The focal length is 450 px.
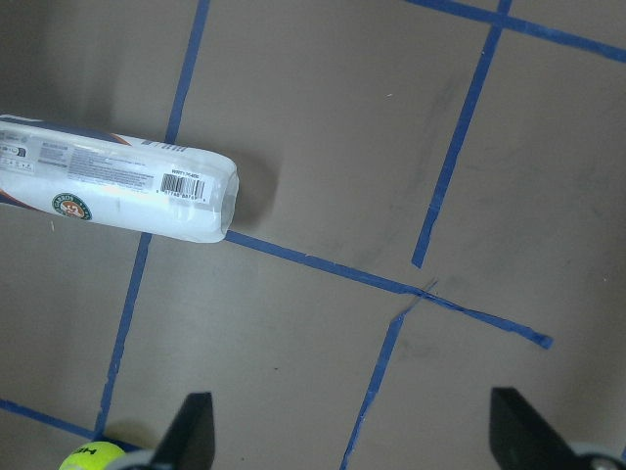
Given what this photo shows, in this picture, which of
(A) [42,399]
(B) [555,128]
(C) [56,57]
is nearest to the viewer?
(B) [555,128]

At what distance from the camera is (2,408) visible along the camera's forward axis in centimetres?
46.1

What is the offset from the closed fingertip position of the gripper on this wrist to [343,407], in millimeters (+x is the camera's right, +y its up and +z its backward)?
(16, -103, -267)

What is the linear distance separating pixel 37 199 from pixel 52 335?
0.159 metres

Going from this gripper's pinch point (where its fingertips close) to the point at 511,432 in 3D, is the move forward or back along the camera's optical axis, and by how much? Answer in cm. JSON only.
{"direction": "back", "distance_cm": 3.1}

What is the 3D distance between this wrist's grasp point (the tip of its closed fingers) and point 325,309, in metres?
0.257

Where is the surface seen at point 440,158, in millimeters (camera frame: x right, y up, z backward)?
(108, 67, -390)

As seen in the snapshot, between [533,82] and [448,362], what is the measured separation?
0.827 feet

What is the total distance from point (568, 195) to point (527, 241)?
2.00 inches

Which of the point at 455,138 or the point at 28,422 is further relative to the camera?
the point at 28,422

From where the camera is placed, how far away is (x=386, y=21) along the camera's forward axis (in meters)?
0.378

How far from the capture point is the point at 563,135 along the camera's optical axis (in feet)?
1.240

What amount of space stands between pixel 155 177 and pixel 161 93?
10.5 centimetres

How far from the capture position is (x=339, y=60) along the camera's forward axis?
0.386 meters

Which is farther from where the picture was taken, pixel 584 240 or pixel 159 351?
pixel 159 351

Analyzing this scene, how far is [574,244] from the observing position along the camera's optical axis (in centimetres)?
38.9

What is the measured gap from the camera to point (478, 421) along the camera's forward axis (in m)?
0.418

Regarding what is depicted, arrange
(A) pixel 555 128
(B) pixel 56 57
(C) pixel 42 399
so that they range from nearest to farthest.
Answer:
(A) pixel 555 128, (B) pixel 56 57, (C) pixel 42 399

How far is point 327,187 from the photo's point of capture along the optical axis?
40.2 centimetres

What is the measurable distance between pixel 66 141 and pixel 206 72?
0.129 meters

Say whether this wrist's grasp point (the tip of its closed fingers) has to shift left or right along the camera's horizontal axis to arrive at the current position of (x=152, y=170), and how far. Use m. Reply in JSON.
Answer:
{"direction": "left", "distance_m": 0.135}

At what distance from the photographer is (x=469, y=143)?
38.6 cm

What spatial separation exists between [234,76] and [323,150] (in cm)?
10.0

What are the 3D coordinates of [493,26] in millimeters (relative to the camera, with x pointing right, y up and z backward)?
(147, 172, -371)

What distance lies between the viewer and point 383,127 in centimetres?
39.0

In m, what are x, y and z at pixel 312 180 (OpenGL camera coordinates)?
(-0.002, 0.050, -0.402)
